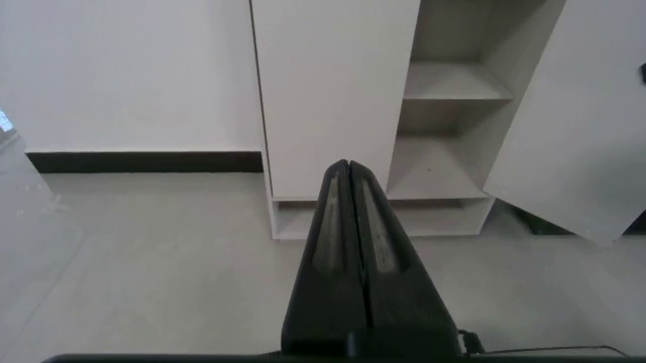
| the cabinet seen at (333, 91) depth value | 0.406 m |
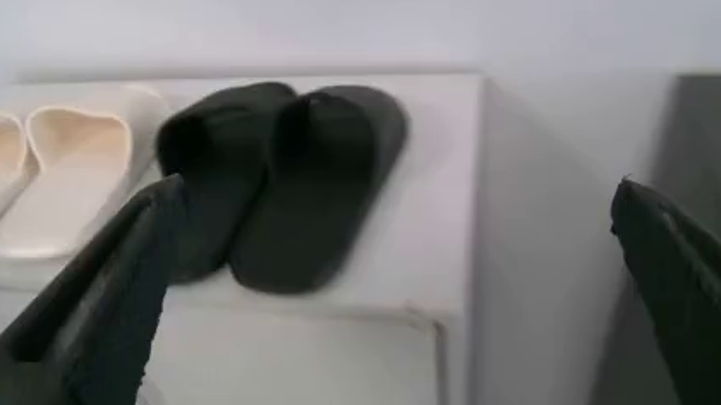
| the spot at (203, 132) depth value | 0.491 m |
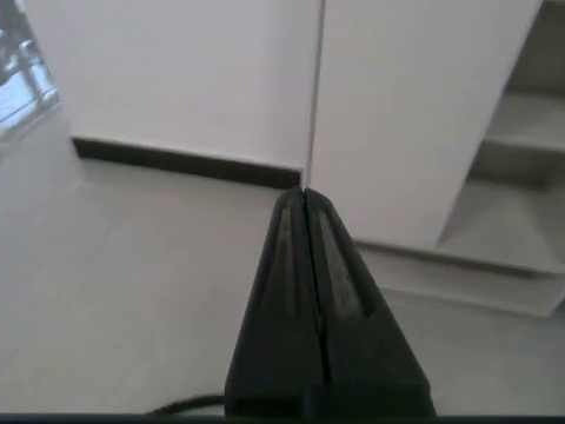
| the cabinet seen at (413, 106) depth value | 0.390 m |
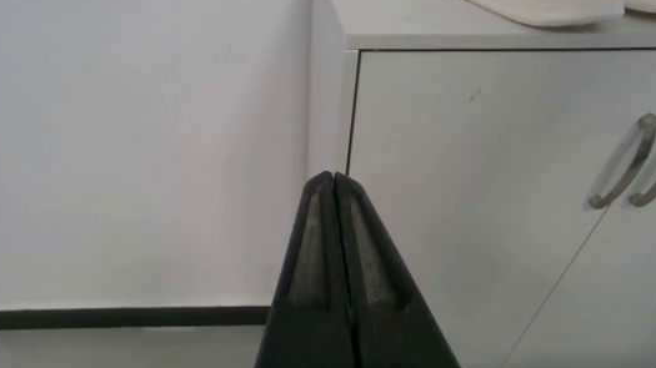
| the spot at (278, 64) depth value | 0.409 m |
